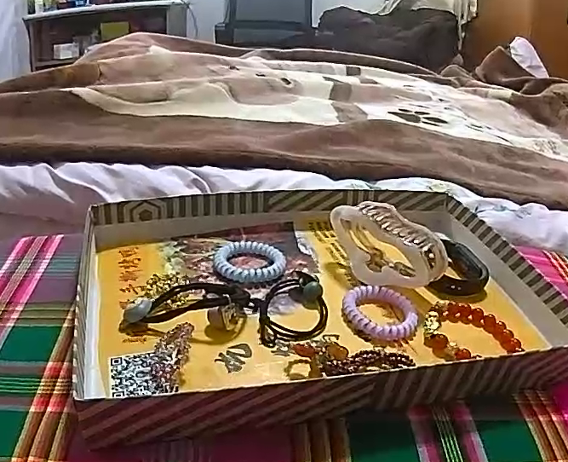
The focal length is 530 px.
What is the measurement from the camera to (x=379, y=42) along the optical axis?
2392 mm

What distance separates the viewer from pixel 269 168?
30.26 inches

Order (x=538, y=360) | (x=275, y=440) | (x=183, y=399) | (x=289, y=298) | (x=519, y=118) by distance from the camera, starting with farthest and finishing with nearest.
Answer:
(x=519, y=118) → (x=289, y=298) → (x=538, y=360) → (x=275, y=440) → (x=183, y=399)

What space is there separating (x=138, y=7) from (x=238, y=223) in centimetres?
235.1

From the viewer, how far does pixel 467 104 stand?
1.471 metres

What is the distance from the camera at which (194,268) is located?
38.6 cm

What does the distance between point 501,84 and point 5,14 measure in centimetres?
213.5

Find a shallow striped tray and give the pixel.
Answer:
(335, 402)

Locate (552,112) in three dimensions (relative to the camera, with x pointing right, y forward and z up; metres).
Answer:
(0.887, 1.584, 0.457)

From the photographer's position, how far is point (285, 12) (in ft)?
8.704

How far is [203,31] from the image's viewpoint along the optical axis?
274.3 centimetres

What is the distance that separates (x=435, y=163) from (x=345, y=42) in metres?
1.782

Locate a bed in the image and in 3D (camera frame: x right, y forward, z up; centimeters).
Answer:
(294, 132), at (1.9, 91.3, 17.5)

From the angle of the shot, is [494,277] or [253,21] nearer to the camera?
[494,277]

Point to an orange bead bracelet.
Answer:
(476, 328)

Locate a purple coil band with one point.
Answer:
[379, 312]

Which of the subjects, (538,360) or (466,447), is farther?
(538,360)

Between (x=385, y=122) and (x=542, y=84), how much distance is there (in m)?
1.140

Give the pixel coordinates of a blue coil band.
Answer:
[248,262]

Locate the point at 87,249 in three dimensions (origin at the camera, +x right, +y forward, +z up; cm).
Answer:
(-14.0, 35.9, -0.8)

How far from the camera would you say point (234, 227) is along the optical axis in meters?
0.454

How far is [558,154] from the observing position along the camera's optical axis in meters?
1.183
